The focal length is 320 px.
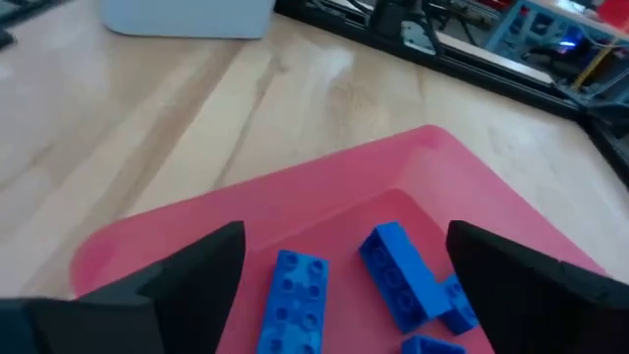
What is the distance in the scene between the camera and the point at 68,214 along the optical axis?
193mm

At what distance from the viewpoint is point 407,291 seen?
193 millimetres

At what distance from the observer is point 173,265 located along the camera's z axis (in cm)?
7.2

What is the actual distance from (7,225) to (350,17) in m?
0.483

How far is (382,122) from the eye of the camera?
357 millimetres

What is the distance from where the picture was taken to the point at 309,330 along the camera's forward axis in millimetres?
162

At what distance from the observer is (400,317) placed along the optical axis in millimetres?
200

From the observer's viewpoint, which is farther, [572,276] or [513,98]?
[513,98]

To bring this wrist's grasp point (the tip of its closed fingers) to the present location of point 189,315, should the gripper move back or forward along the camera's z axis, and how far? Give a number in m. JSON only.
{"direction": "back", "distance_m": 0.039}

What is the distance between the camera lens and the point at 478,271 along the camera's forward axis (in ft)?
0.293

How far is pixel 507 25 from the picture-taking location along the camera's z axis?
7.635 ft

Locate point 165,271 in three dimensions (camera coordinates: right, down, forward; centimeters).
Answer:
(-3.2, 2.0, 6.8)

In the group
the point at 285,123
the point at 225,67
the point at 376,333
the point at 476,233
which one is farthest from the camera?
the point at 225,67

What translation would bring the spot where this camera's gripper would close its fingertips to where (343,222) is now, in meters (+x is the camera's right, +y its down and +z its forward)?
(0.011, 0.015, 0.137)

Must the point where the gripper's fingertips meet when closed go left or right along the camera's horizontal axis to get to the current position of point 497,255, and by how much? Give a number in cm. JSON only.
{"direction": "right", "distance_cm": 3.6}

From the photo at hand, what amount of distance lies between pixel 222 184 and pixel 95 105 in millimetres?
128

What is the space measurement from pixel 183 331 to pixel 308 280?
11.8cm

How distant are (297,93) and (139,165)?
0.180 m

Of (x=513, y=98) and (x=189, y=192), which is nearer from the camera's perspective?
(x=189, y=192)

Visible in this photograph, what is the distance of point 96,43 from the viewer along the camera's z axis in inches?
12.22

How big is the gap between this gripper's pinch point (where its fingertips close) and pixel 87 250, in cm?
9.8

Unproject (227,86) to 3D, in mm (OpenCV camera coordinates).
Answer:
(-90, -95, 323)

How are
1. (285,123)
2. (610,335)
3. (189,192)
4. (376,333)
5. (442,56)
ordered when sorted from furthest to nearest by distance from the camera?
(442,56) → (285,123) → (189,192) → (376,333) → (610,335)

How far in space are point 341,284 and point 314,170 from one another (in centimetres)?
8.1

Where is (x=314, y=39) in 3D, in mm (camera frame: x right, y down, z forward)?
(-2, -197, 449)

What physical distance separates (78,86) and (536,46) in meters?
3.663

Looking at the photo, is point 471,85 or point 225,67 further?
point 471,85
